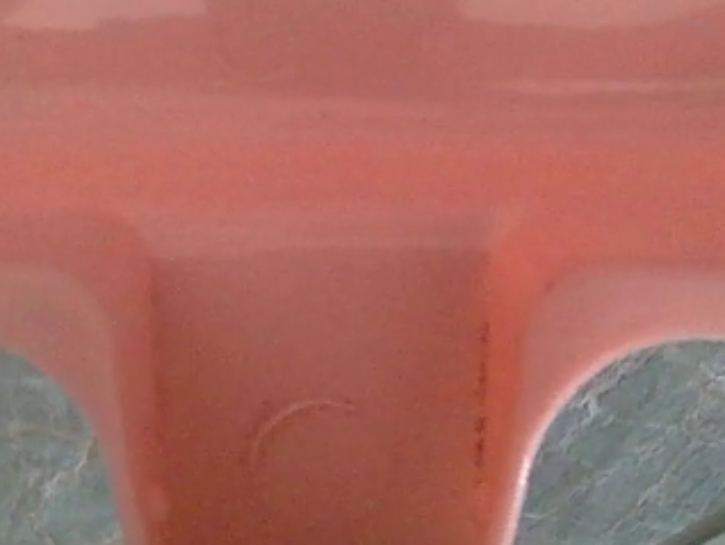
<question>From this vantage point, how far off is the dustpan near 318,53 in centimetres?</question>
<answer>7.7</answer>
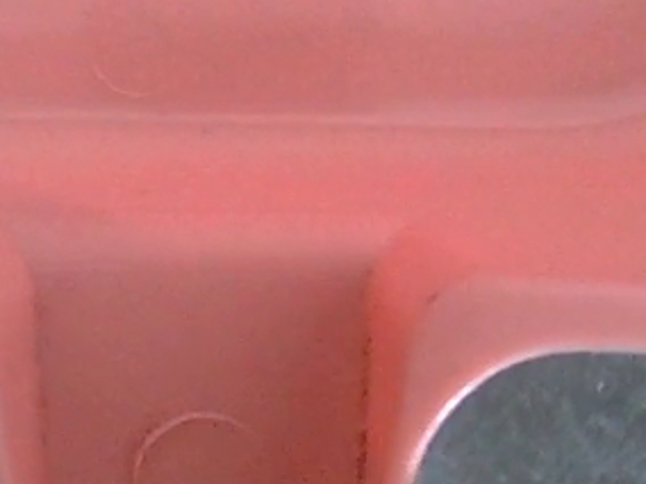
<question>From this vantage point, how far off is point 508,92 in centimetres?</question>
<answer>7.9</answer>
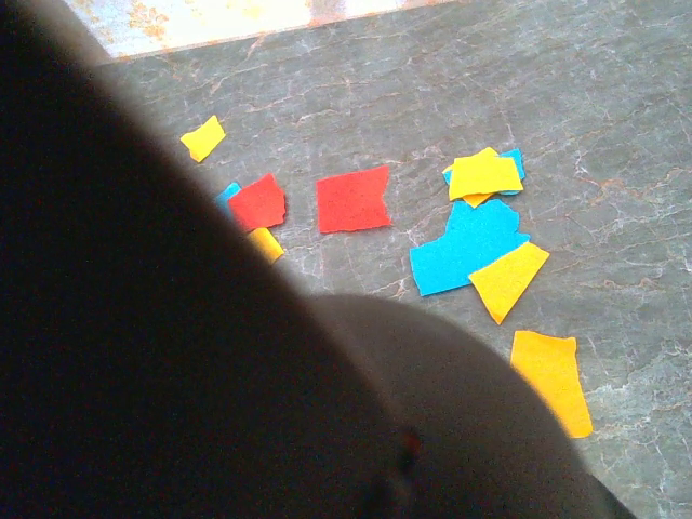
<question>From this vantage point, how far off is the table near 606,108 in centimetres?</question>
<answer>35.3</answer>
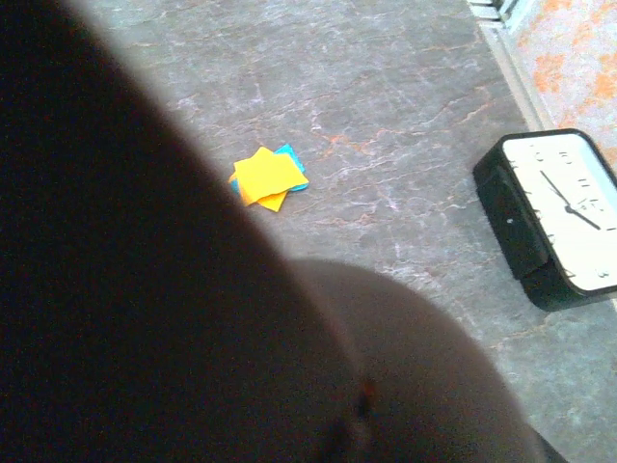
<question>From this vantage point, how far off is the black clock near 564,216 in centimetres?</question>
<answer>30.2</answer>
